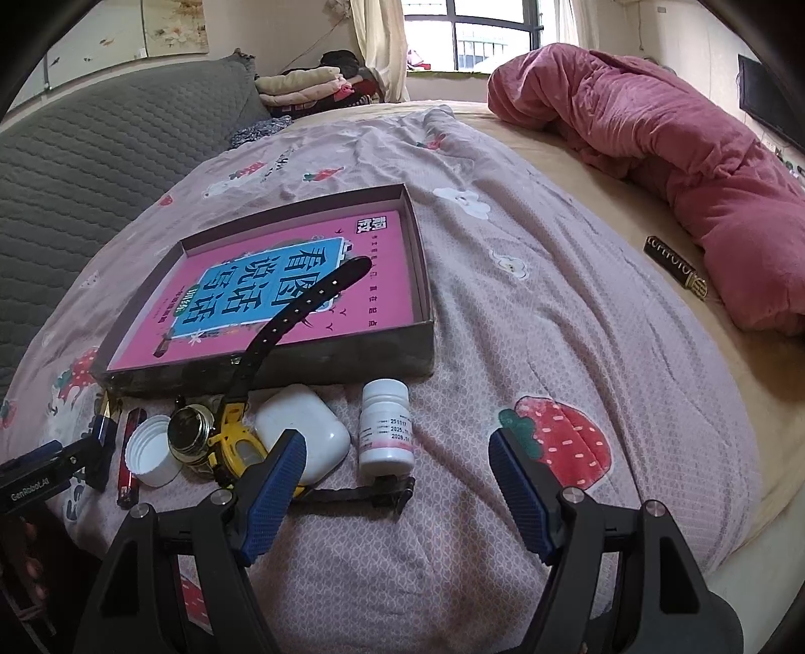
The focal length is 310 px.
distance the white bottle near (384, 430) to the white cap near (149, 460) (cm): 17
